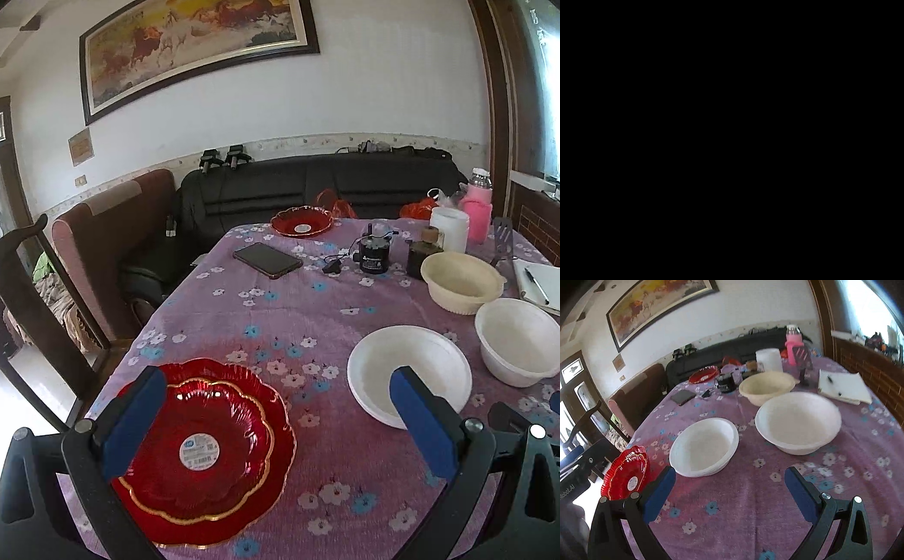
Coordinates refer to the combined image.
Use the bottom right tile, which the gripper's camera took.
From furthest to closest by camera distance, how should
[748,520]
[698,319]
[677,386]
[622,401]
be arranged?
[698,319]
[622,401]
[677,386]
[748,520]

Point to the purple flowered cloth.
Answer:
[753, 506]

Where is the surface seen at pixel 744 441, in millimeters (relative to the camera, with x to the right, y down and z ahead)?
(29, 26, 263)

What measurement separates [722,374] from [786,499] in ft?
1.36

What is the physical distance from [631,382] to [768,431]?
5.209 feet

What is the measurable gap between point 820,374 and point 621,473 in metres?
0.71

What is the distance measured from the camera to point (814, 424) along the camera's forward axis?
22.4 centimetres

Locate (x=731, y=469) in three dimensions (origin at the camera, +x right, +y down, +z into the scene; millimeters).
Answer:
(3, 71, 225)

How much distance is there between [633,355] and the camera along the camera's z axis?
1.50 meters

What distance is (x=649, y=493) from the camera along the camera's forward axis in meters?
0.07

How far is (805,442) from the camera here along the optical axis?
215 millimetres

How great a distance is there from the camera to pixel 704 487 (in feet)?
0.69

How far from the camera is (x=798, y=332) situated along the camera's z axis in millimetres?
370

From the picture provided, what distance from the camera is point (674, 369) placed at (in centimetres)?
145.6

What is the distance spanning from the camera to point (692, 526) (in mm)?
160

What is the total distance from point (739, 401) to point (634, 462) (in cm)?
34.9

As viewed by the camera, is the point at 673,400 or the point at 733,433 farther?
the point at 673,400
